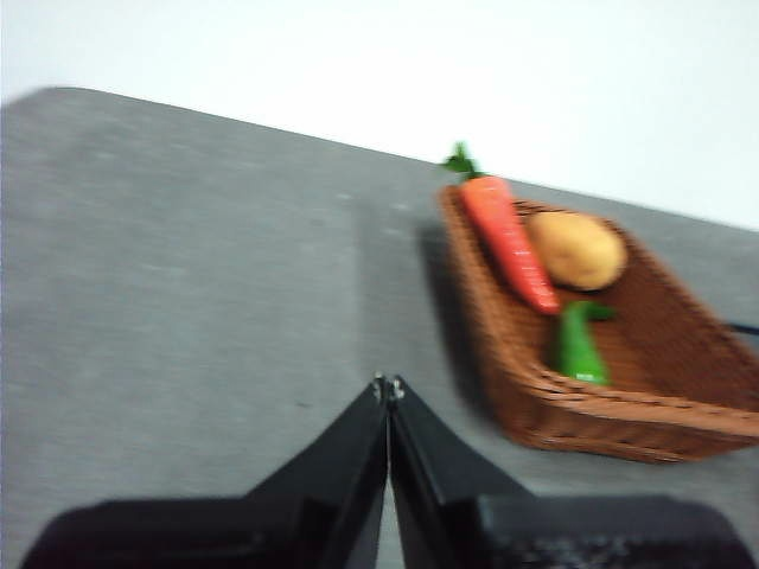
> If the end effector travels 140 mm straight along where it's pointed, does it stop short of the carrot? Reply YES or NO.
YES.
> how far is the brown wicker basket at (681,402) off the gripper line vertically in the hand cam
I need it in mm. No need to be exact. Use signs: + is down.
+83
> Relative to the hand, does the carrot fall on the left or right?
right
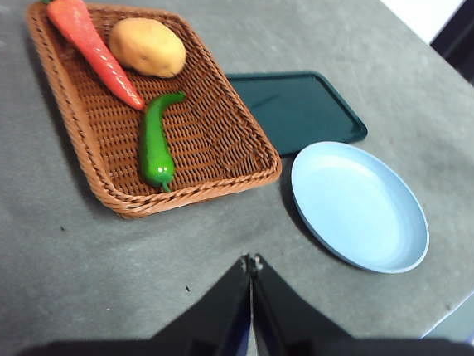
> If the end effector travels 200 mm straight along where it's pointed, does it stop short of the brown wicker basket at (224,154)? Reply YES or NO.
YES.
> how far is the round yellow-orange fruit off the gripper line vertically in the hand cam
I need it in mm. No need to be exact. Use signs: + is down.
-77
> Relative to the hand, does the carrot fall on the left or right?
left
